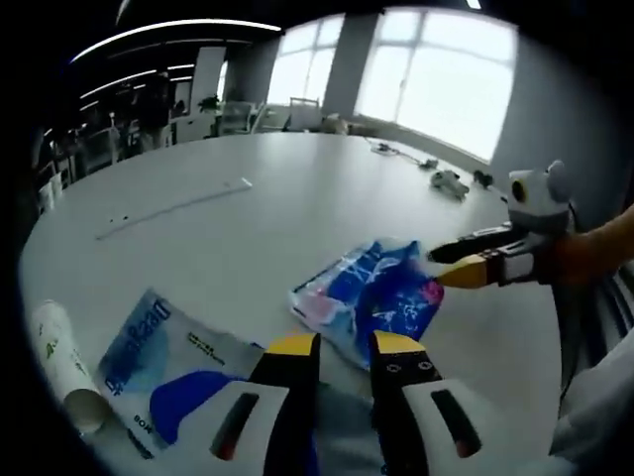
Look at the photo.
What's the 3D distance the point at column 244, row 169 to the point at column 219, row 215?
20.8cm
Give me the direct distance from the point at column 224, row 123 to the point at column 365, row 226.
299.4cm
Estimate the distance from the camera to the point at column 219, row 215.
25.2cm
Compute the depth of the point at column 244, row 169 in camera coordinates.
41.1cm
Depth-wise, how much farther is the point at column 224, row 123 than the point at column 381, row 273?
205.8cm
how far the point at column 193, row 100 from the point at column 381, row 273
578.5cm
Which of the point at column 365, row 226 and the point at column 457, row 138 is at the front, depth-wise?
The point at column 365, row 226
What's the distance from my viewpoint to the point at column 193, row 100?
323.0cm
